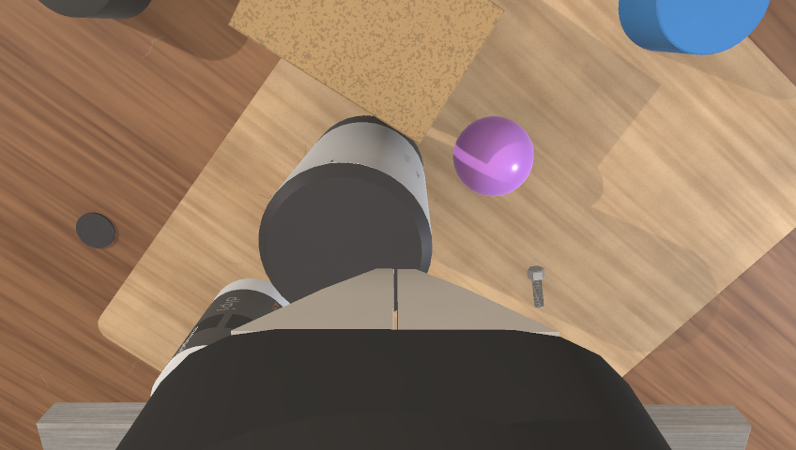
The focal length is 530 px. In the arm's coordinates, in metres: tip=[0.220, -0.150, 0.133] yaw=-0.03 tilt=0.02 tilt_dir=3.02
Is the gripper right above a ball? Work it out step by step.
Ball: at (493, 156)
Going straight down, the gripper lands at: (398, 216)
Error right in the picture ≈ 0.046 m
Error up in the picture ≈ 0.004 m
Picture right, in the arm's axes = (cos(yaw), sin(yaw)) = (cos(-0.03), sin(-0.03)) = (1.000, -0.030)
Picture up, in the arm's axes = (-sin(yaw), cos(yaw)) = (0.030, 1.000)
Move = error right × picture right + error up × picture up = 0.046 × (1.000, -0.030) + 0.004 × (0.030, 1.000) = (0.046, 0.003) m
Goal = tip + move = (0.220, -0.150) + (0.046, 0.003) = (0.266, -0.147) m
Distance to move = √(0.046² + 0.003²) = 0.046 m
Lined up (within 0.02 m)? 0.046 ≥ 0.02, so no
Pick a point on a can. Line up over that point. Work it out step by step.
Can: at (347, 211)
Going straight down, the gripper lands at: (398, 216)
Error right in the picture ≈ -0.018 m
Error up in the picture ≈ 0.001 m
Picture right, in the arm's axes = (cos(yaw), sin(yaw)) = (cos(-0.03), sin(-0.03)) = (1.000, -0.030)
Picture up, in the arm's axes = (-sin(yaw), cos(yaw)) = (0.030, 1.000)
Move = error right × picture right + error up × picture up = -0.018 × (1.000, -0.030) + 0.001 × (0.030, 1.000) = (-0.018, 0.002) m
Goal = tip + move = (0.220, -0.150) + (-0.018, 0.002) = (0.202, -0.148) m
Distance to move = √((-0.018)² + 0.002²) = 0.018 m
Lined up before moving (within 0.02 m)? 0.018 < 0.02, so yes
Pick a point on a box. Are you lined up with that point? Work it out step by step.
Box: at (376, 49)
Going straight down, the gripper lands at: (398, 216)
Error right in the picture ≈ -0.011 m
Error up in the picture ≈ 0.056 m
Picture right, in the arm's axes = (cos(yaw), sin(yaw)) = (cos(-0.03), sin(-0.03)) = (1.000, -0.030)
Picture up, in the arm's axes = (-sin(yaw), cos(yaw)) = (0.030, 1.000)
Move = error right × picture right + error up × picture up = -0.011 × (1.000, -0.030) + 0.056 × (0.030, 1.000) = (-0.009, 0.056) m
Goal = tip + move = (0.220, -0.150) + (-0.009, 0.056) = (0.211, -0.094) m
Distance to move = √((-0.009)² + 0.056²) = 0.057 m
Lined up (within 0.02 m)? 0.057 ≥ 0.02, so no
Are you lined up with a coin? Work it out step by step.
Coin: at (95, 230)
Going straight down, the gripper lands at: (398, 216)
Error right in the picture ≈ -0.188 m
Error up in the picture ≈ -0.055 m
Picture right, in the arm's axes = (cos(yaw), sin(yaw)) = (cos(-0.03), sin(-0.03)) = (1.000, -0.030)
Picture up, in the arm's axes = (-sin(yaw), cos(yaw)) = (0.030, 1.000)
Move = error right × picture right + error up × picture up = -0.188 × (1.000, -0.030) + (-0.055) × (0.030, 1.000) = (-0.190, -0.049) m
Goal = tip + move = (0.220, -0.150) + (-0.190, -0.049) = (0.030, -0.199) m
Distance to move = √((-0.190)² + (-0.049)²) = 0.196 m
Lined up (within 0.02 m)? 0.196 ≥ 0.02, so no
